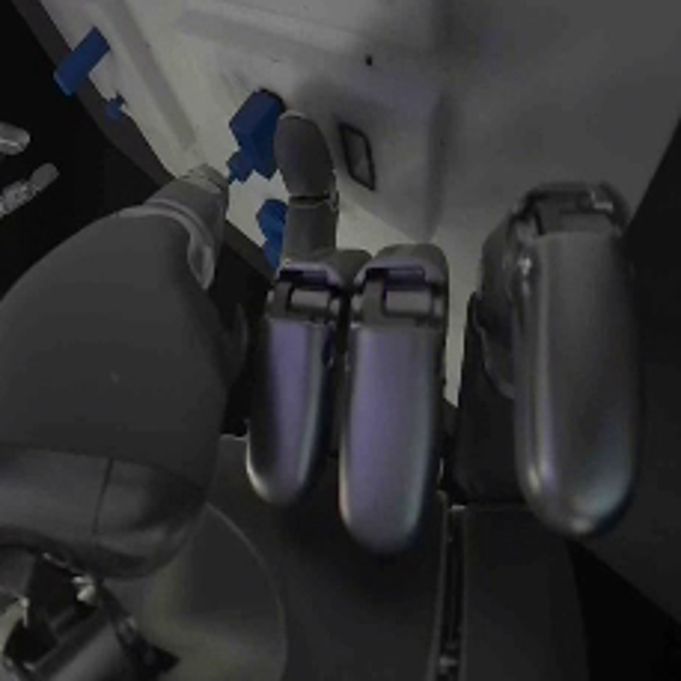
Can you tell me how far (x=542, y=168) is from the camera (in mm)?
92

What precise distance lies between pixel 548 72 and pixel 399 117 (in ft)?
0.131

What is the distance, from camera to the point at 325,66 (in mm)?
107

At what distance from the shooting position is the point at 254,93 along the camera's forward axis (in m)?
0.133

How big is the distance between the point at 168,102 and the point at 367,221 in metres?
0.146

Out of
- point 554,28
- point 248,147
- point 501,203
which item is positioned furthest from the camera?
point 248,147

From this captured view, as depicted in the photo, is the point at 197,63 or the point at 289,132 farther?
the point at 197,63

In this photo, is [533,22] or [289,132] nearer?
[533,22]

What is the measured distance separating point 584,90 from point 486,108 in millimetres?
26

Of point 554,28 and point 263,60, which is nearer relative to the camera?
point 554,28

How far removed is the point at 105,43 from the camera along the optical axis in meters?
0.183

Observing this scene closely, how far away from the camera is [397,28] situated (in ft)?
0.254

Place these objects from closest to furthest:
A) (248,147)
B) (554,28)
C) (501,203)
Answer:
(554,28) → (501,203) → (248,147)

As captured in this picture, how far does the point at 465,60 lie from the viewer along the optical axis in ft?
0.273

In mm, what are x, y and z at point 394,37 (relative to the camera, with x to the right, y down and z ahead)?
(14, -52, 80)

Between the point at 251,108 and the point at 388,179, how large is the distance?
0.053 metres

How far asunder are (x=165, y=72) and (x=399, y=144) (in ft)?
0.565

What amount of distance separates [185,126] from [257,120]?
0.459 feet

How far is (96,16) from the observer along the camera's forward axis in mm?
168

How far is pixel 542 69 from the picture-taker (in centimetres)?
7.3

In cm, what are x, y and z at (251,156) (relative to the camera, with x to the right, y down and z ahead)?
(-3.1, -5.2, 13.5)

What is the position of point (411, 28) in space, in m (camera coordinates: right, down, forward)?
(0.018, -0.051, 0.075)

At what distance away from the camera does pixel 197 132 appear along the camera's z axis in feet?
0.790
